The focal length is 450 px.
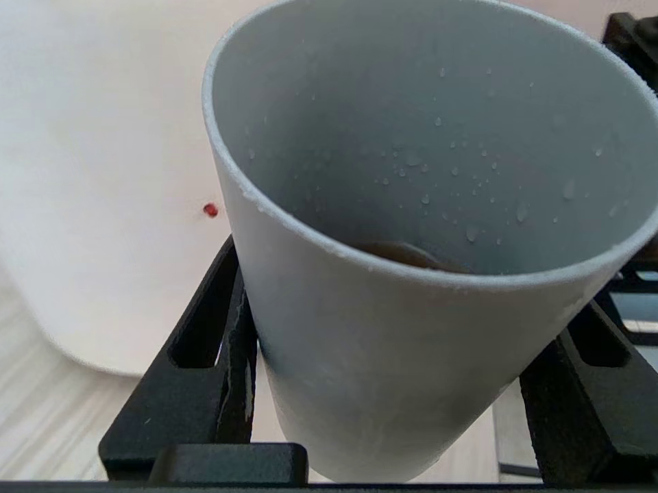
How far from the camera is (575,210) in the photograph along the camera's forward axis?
82 millimetres

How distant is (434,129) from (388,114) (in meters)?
0.01

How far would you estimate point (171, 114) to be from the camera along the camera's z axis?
0.593 ft

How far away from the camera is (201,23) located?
0.17 meters

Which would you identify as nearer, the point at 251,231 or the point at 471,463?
the point at 251,231

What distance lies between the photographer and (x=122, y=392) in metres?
0.29

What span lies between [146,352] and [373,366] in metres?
0.24

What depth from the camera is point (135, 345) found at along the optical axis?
26.7 centimetres

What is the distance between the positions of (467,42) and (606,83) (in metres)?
0.03

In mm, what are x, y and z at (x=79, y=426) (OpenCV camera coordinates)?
(-152, 110, 272)

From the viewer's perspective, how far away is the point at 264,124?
0.293ft

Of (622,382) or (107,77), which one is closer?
(622,382)

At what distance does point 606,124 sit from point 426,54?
0.04m

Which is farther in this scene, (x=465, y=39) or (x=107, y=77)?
(x=107, y=77)

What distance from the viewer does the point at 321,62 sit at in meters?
0.09

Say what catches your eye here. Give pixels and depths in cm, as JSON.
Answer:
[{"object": "cup", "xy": [380, 357], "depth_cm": 6.1}]

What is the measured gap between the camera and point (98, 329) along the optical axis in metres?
0.26

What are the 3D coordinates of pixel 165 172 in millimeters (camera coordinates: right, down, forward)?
(-71, -32, 196)
